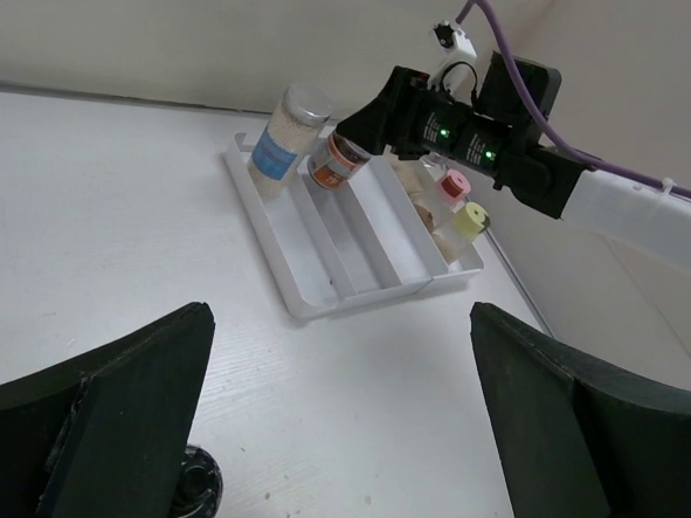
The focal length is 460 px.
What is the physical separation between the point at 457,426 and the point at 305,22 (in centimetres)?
57.1

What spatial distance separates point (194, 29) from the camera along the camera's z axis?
1.847ft

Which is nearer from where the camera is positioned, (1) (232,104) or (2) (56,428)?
(2) (56,428)

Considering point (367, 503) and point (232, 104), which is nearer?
point (367, 503)

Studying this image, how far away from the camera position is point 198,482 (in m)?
0.290

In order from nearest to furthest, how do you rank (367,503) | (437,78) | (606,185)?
(606,185)
(367,503)
(437,78)

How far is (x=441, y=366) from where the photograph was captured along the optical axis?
2.012 ft

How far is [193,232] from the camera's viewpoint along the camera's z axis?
53.0 centimetres

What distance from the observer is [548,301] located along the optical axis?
86.1 cm

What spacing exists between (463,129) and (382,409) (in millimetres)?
327

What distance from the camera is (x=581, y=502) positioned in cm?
7.8

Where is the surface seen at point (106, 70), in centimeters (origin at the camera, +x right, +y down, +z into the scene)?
(-28.9, -22.8, 55.9)

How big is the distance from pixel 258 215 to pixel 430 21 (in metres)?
0.436

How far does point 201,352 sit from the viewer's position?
138 mm

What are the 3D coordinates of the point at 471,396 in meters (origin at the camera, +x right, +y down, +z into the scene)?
(0.171, 0.187, 0.612)

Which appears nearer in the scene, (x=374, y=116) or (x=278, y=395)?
(x=278, y=395)

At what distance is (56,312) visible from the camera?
40.9 centimetres

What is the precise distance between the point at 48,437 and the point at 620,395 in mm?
89

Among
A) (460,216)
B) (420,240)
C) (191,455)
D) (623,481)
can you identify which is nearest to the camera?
(623,481)

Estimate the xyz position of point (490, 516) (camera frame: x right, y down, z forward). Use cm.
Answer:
(16.9, 30.0, 52.3)

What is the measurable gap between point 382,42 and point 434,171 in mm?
217

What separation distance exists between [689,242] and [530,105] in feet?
0.587

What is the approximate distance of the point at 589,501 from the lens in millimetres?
75
